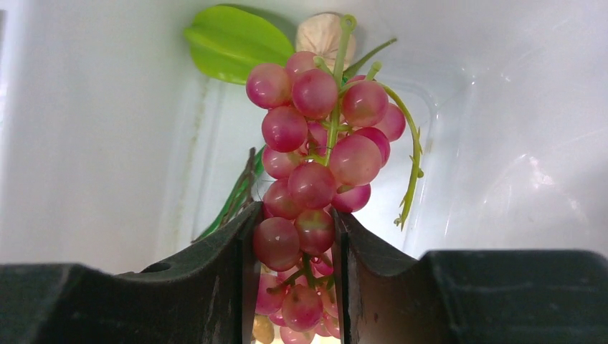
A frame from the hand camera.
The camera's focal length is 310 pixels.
Find which of the surface at (351,89) and the surface at (128,89) lies farther from the camera.
[a] the surface at (351,89) [b] the surface at (128,89)
b
Find which of the surface at (333,183) and the surface at (229,256) lies farther from the camera.
[a] the surface at (229,256) [b] the surface at (333,183)
b
Find which of the surface at (156,98) and the surface at (495,28) lies farther from the camera.
[a] the surface at (156,98) [b] the surface at (495,28)
a
Estimate depth: the surface at (500,135).
[a] 83.6 cm [b] 22.5 cm [c] 43.3 cm
b
How far is the surface at (351,89) from the surface at (229,256)?
[a] 13.1 cm [b] 8.1 cm
b
